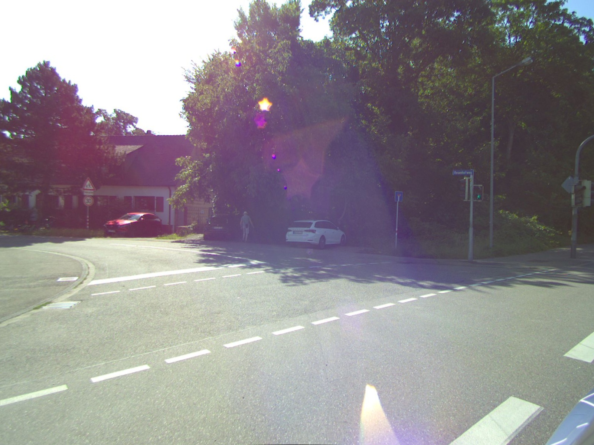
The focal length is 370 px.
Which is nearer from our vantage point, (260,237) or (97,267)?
(97,267)

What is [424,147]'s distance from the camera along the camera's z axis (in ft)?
82.9

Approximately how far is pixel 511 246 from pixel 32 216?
33.3 metres

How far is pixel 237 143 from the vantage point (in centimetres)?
1768

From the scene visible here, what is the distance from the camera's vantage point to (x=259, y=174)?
17.9 m

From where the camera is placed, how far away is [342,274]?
9264 millimetres

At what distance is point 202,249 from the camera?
1488 centimetres

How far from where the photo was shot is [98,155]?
26.5 metres

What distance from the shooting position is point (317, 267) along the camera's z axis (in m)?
10.3

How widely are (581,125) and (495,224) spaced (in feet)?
76.4

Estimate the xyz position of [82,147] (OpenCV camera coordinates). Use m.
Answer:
(-14.52, -4.90, 24.85)

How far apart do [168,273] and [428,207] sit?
21104 millimetres

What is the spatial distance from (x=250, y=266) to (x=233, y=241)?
10936 millimetres

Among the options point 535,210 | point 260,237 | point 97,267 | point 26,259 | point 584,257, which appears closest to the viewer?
point 97,267

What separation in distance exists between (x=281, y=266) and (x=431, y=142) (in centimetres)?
2071

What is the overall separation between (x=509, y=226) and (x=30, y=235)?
28267 millimetres

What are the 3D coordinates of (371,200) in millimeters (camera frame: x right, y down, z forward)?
(4448, -1274, 22084)

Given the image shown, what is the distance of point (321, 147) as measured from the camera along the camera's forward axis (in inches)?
805

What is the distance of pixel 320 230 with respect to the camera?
714 inches

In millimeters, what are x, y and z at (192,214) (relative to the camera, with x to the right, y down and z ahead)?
(-8348, -643, 29544)

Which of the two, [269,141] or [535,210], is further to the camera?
[535,210]

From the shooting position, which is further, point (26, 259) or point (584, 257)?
point (584, 257)

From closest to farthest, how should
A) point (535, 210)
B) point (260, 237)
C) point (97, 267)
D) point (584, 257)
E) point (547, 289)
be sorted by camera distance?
point (547, 289)
point (97, 267)
point (584, 257)
point (260, 237)
point (535, 210)
